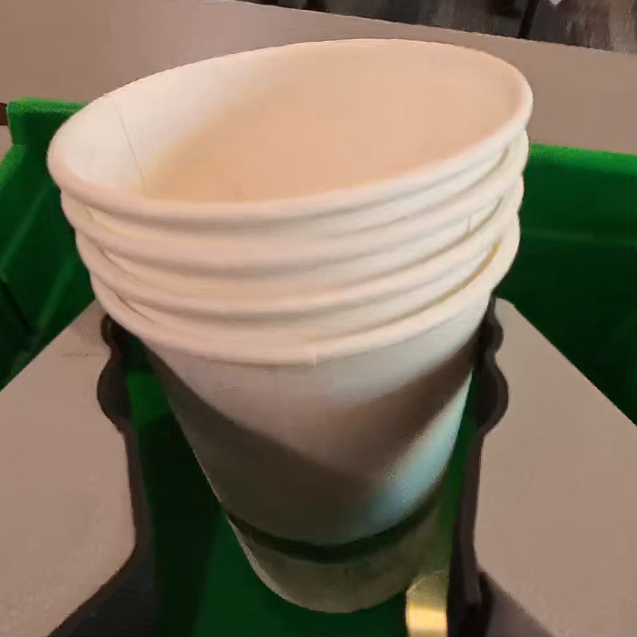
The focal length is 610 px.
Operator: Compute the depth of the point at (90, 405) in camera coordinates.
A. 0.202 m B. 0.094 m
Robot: B
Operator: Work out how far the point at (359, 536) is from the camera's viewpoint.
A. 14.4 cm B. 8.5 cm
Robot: A
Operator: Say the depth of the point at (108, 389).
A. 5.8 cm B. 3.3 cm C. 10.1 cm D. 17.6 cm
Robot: C
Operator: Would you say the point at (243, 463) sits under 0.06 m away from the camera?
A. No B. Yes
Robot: A
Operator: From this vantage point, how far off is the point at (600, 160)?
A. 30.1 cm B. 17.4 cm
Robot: B
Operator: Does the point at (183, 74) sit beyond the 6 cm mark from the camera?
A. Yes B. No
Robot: A
